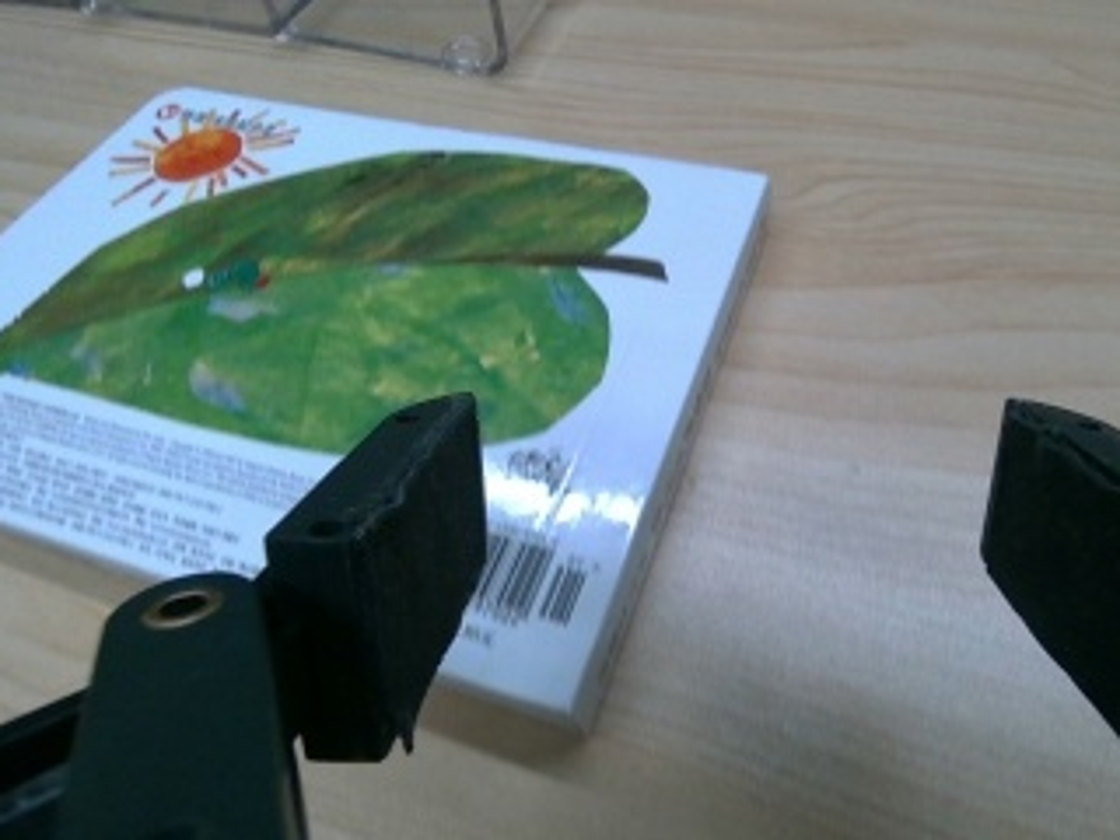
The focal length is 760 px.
### Estimate depth: the green leaf art near 365,288. Use centimeters.
Approx. 17.1 centimeters

### Need the green leaf art near 365,288's length. Use centimeters.
Approx. 13.3 centimeters

### From the camera, how far is the book near 292,267 (centimeters)?
Approx. 17.6 centimeters

